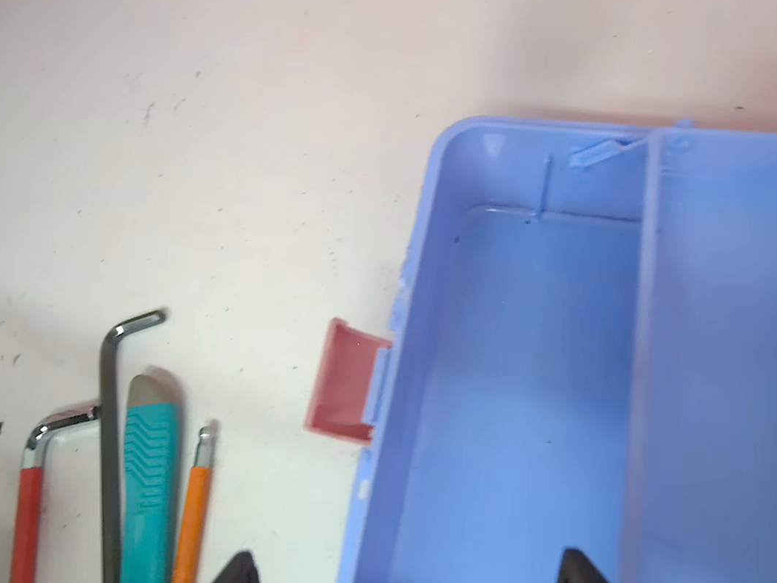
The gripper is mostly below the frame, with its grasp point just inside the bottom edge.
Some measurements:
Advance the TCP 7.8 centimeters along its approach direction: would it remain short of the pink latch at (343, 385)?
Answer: yes
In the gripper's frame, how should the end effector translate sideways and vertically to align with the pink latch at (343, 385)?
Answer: left: 23 millimeters, down: 46 millimeters
